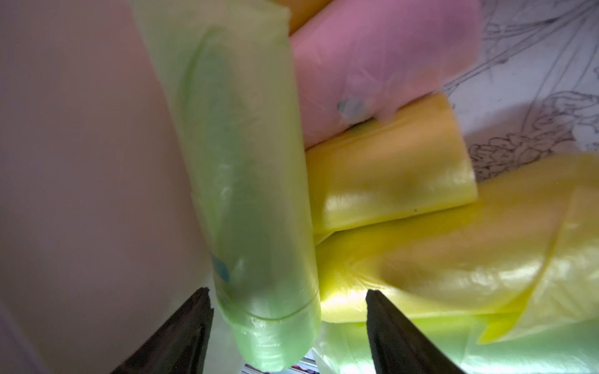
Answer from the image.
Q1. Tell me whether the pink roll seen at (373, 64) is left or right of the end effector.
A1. Right

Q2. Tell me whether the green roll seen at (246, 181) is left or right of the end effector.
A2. Left

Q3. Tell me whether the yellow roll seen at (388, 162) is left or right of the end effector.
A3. Right

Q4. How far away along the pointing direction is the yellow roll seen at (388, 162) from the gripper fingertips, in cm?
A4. 2.0 centimetres

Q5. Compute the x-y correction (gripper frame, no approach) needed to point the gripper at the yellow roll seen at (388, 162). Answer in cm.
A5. Right by 4.1 centimetres, then up by 5.6 centimetres

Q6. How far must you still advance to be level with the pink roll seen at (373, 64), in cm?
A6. 2.7 centimetres

